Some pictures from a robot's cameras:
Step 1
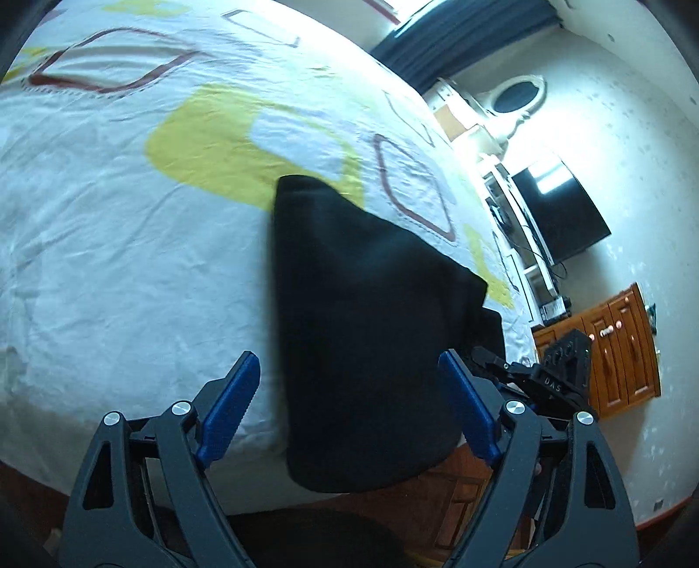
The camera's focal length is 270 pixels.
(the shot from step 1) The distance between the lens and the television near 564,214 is 132.8cm.
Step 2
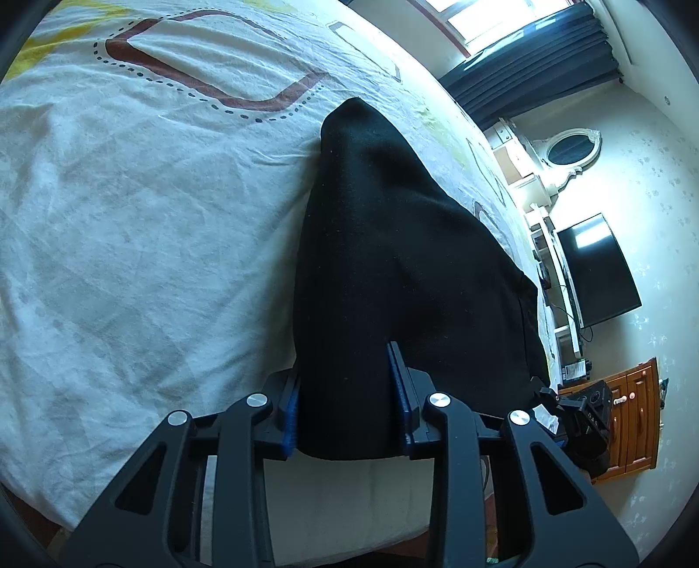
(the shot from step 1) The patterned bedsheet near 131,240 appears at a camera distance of 12.5cm.
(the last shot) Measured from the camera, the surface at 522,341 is 21.4cm away.
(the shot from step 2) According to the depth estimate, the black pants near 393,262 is 12.7cm from the camera.
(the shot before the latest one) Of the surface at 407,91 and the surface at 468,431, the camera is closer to the surface at 468,431.
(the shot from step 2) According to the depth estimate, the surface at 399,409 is 8.0cm from the camera.
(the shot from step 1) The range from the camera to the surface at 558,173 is 139.8cm.
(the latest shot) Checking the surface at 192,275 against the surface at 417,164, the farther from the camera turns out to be the surface at 417,164.
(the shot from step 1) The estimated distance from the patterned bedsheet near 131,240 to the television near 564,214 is 202.4cm.
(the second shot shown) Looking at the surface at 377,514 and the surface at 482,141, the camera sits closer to the surface at 377,514.
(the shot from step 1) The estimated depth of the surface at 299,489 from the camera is 18.5cm.
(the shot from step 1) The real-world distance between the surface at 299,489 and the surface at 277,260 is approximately 19.9cm.
